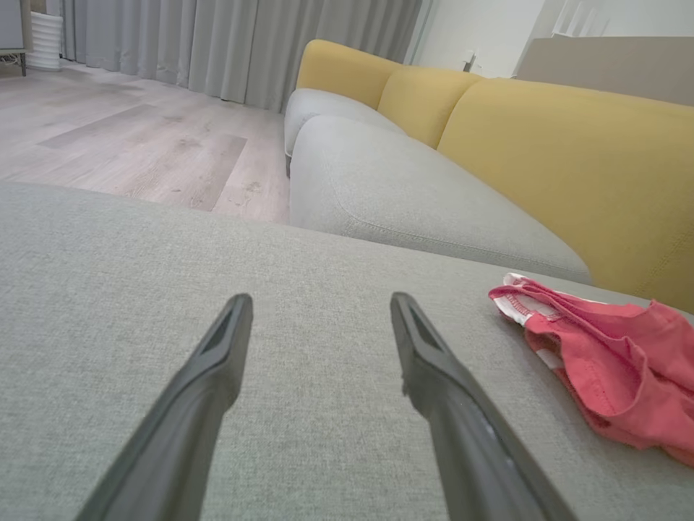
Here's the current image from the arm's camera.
range to pixel x=509, y=57:
179.6 centimetres
camera-to-pixel x=10, y=395 distance:
13.8 centimetres
straight-line distance pixel x=274, y=417 to pixel x=294, y=64:
362.1 centimetres
real distance pixel x=30, y=278 to pixel x=328, y=454:
20.9 centimetres
depth reading for pixel x=294, y=64:
324.5 centimetres
